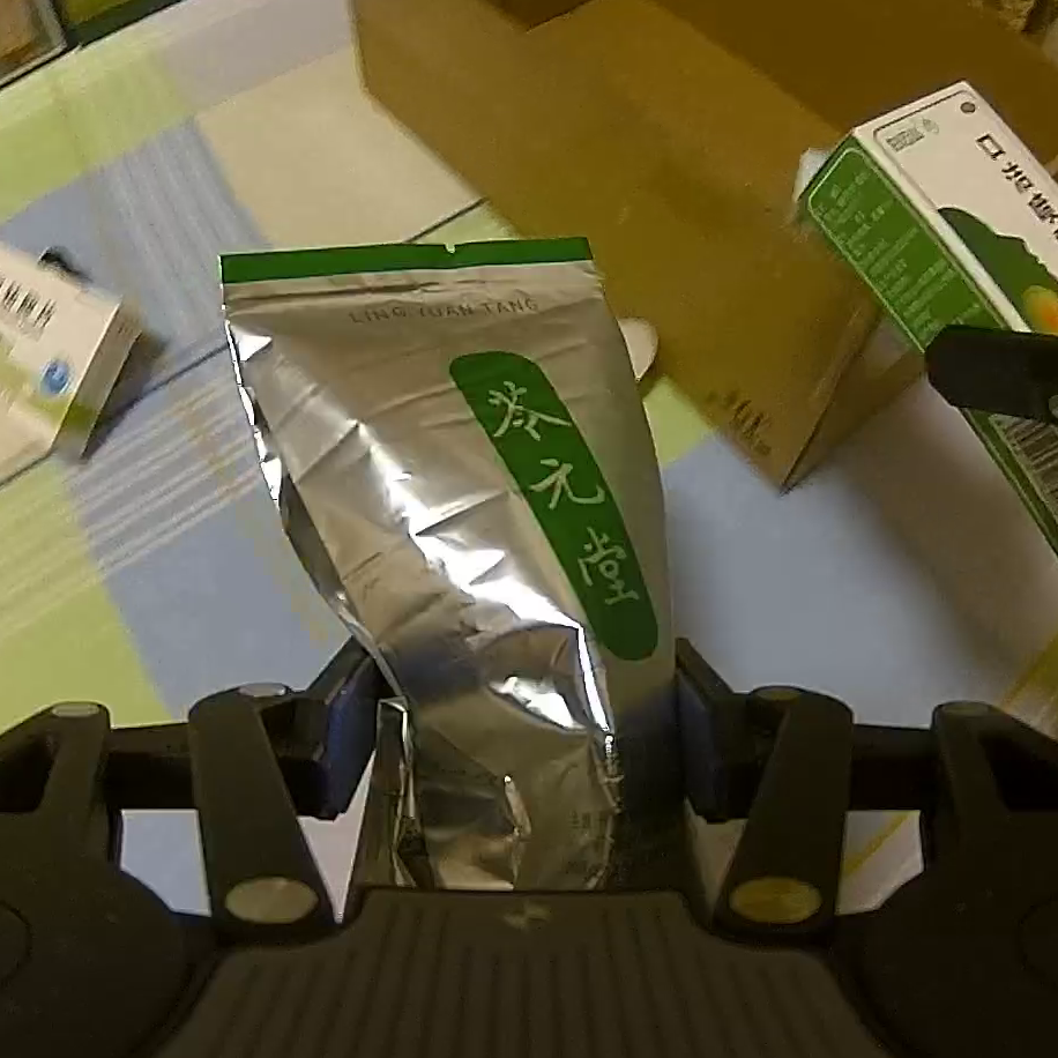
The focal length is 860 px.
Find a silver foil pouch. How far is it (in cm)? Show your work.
Pixel: (452, 493)
Endpoints: (327, 602), (666, 520)
Size in the image = √((666 - 327)² + (602 - 520)²) = 349 px
True size ≈ 5.6 cm
Distance from the camera = focal length · true size / size in the image = 860 · 5.6 / 349 = 13.8 cm
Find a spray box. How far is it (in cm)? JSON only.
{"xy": [971, 274], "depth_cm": 17.3}
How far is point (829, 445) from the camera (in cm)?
34.7
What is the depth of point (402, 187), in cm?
44.3
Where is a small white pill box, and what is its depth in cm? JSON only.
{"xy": [30, 337], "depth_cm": 34.9}
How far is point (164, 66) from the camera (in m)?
0.501
